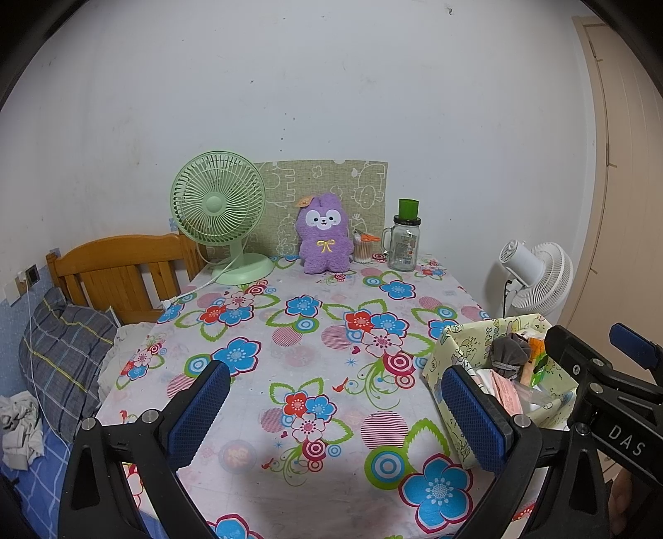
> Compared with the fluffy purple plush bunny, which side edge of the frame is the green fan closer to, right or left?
left
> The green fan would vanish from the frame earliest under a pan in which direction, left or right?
right
